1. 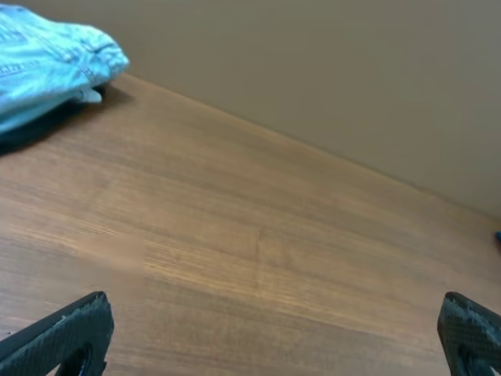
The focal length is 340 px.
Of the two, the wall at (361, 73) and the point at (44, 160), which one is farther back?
The wall at (361, 73)

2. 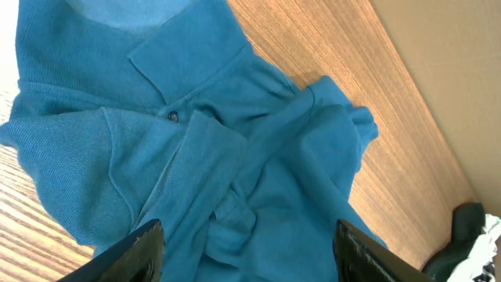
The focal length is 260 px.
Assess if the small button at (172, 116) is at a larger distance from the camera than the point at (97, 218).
Yes

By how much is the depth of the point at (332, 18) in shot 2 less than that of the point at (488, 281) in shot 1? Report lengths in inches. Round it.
4 in

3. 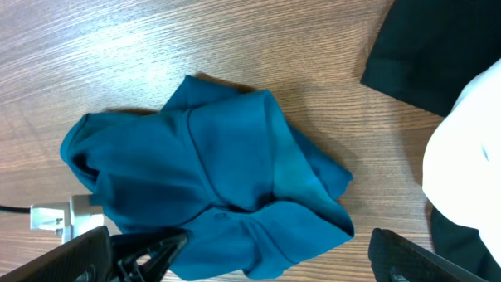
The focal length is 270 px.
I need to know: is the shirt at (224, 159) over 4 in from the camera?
Yes

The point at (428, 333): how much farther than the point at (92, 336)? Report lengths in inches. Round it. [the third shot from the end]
10 in

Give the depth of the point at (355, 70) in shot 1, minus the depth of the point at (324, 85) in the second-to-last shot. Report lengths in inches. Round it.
8 in

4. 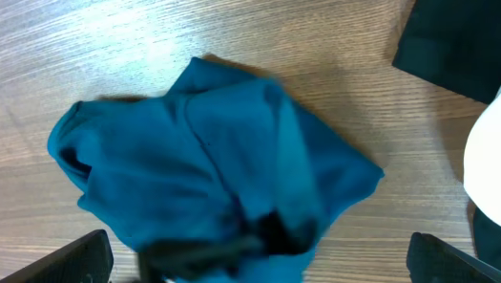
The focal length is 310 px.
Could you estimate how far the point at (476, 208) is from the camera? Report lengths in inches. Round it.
10 in

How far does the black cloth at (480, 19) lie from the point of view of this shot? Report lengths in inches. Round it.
8 in

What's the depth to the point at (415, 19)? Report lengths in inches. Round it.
8 in

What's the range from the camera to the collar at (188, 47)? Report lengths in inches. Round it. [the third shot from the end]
10 in

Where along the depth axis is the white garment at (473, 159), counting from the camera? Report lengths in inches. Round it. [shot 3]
8 in

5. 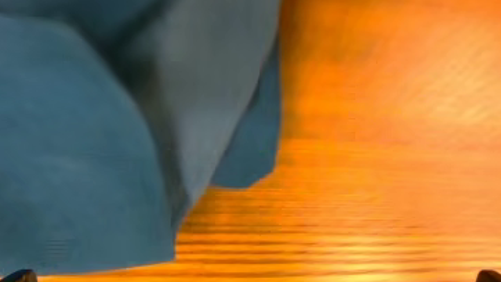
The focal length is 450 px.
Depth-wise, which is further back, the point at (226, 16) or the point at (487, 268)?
The point at (487, 268)

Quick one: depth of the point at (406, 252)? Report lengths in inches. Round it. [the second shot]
20 in

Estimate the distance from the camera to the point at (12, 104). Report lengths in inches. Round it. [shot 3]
15 in

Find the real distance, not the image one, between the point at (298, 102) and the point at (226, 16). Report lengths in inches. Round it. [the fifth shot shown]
2 in

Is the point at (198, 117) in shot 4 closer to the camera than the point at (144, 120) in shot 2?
No

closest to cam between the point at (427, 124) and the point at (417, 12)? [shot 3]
The point at (417, 12)

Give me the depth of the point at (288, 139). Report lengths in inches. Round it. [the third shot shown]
10 in

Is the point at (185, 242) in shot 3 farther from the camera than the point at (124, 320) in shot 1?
Yes

